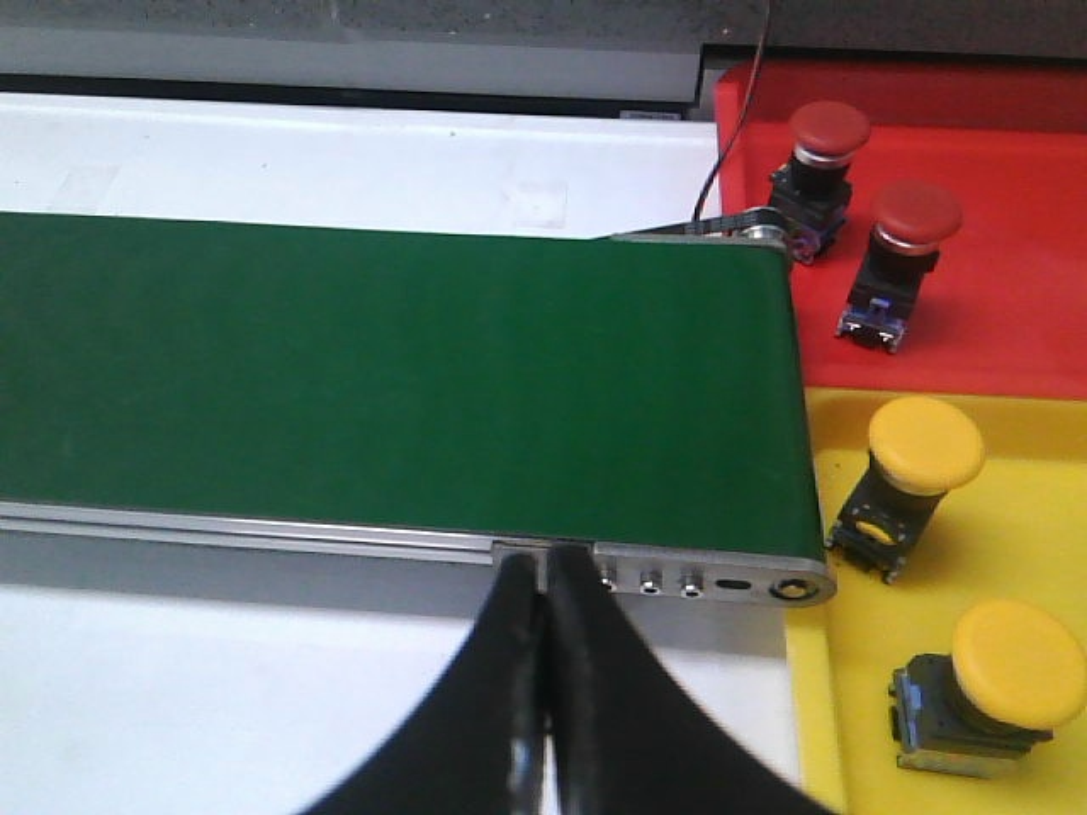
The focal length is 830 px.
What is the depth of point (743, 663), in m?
0.32
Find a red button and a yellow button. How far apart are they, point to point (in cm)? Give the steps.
Red button: pixel (827, 128), depth ≈ 39.9 cm
Yellow button: pixel (1021, 663), depth ≈ 24.2 cm
Gap in the image plane ≈ 20.2 cm
Depth gap = 39.9 - 24.2 = 15.7 cm
Distance = √(gap in the image plane² + depth gap²) = √(20.2² + 15.7²) = 25.6 cm
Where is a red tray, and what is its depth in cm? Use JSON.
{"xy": [982, 131], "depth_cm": 51.7}
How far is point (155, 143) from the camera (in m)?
0.54
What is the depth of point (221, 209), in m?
0.50
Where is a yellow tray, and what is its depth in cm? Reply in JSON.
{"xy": [1006, 535], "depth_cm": 34.9}
